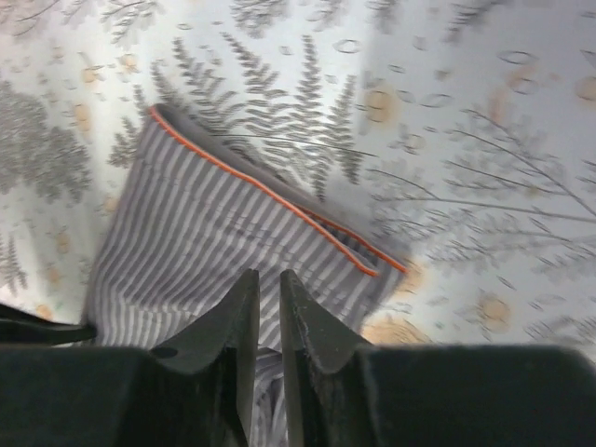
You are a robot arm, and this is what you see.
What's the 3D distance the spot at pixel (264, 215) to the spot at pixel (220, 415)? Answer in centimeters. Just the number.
14.7

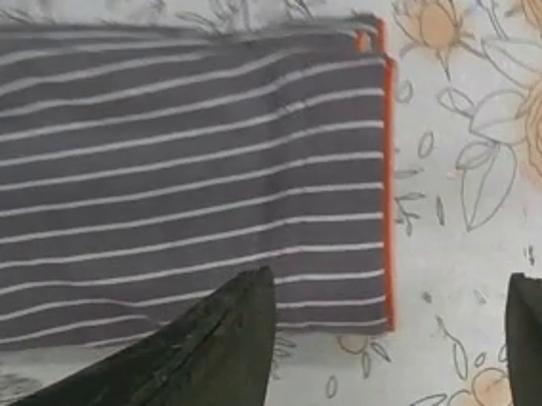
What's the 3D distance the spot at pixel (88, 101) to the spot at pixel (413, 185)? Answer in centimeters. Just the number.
9.1

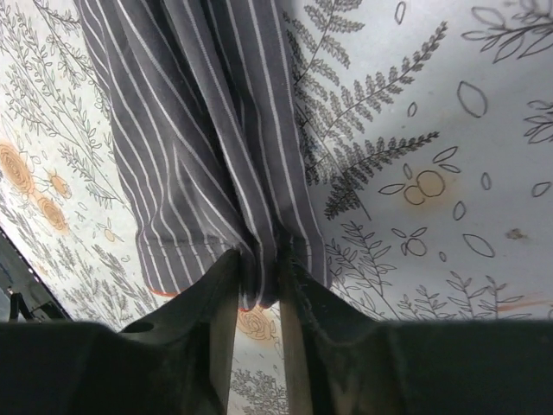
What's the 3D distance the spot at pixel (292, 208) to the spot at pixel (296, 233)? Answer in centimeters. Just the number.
1.1

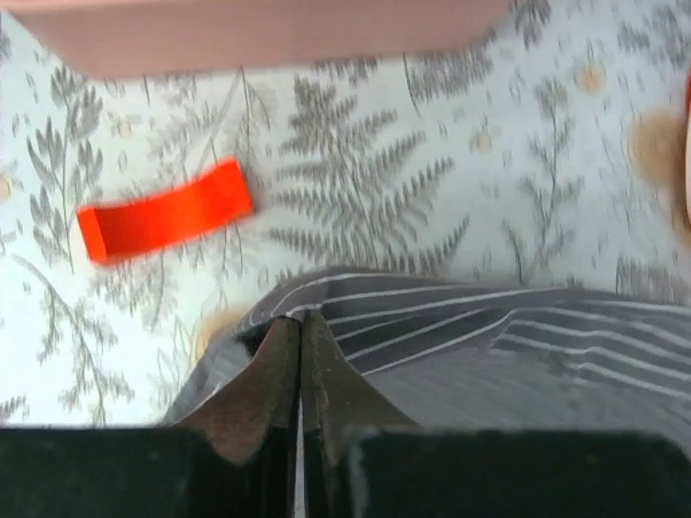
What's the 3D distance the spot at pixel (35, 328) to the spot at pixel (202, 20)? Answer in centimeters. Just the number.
16.0

